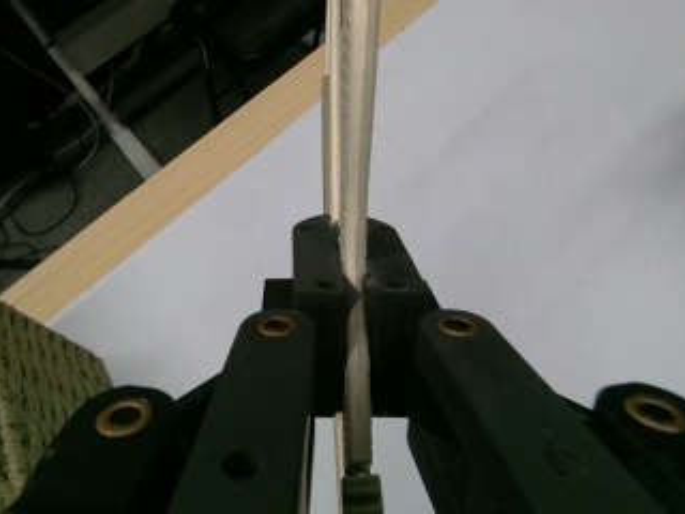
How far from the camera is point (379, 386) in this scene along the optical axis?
0.088m

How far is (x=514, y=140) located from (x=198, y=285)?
27.7 centimetres

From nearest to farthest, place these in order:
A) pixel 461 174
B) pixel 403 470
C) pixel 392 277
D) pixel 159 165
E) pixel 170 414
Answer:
1. pixel 170 414
2. pixel 392 277
3. pixel 403 470
4. pixel 461 174
5. pixel 159 165

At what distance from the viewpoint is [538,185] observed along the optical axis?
1.140ft

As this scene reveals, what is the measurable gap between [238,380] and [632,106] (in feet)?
1.336

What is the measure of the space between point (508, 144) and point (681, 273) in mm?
148

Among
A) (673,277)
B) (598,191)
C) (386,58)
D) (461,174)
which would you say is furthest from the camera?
(386,58)

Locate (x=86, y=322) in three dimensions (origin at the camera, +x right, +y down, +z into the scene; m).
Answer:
(-0.215, 0.055, 0.373)

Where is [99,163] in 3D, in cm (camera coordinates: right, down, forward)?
(-85.4, -32.8, 156.1)

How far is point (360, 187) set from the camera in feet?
0.290

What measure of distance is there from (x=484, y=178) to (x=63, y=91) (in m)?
1.685

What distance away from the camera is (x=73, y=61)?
1338 mm

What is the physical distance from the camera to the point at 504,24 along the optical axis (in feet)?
1.494

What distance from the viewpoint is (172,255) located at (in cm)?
39.1

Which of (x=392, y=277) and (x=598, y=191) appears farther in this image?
(x=598, y=191)

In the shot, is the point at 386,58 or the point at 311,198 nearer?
the point at 311,198

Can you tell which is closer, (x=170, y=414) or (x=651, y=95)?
(x=170, y=414)

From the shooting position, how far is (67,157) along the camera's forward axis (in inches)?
61.59

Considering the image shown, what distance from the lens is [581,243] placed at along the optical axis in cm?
31.6

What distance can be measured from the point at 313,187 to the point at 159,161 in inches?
49.75

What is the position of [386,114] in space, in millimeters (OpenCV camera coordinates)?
(39, -129, 423)

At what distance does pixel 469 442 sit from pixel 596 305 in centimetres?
26.8

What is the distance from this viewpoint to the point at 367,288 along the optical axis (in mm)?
91
